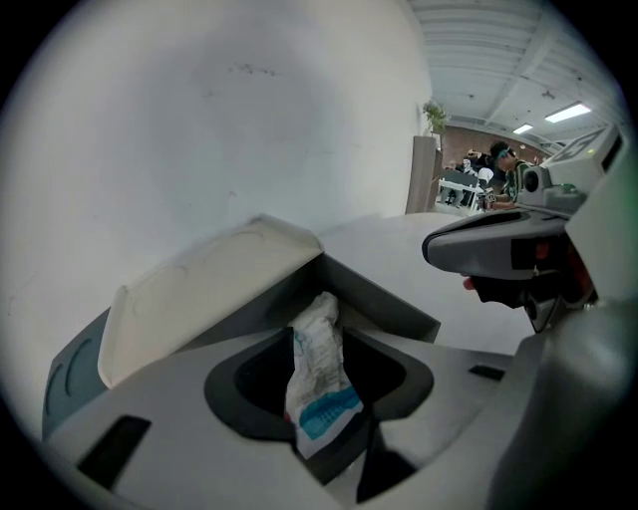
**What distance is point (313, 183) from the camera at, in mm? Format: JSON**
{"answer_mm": 290}

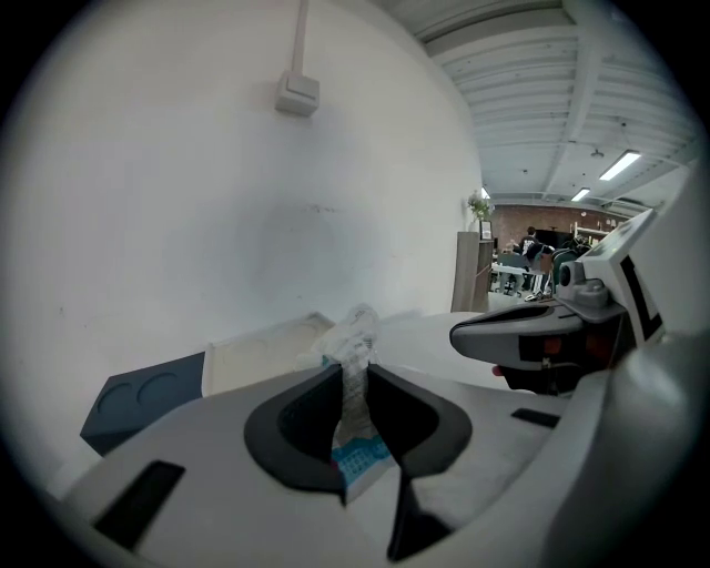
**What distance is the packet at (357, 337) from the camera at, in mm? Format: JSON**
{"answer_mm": 114}

